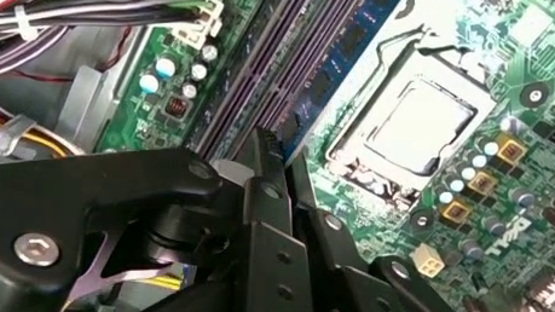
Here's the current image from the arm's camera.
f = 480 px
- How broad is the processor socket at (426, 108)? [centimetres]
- 6.4 centimetres or so.
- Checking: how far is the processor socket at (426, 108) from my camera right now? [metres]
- About 0.203 metres.
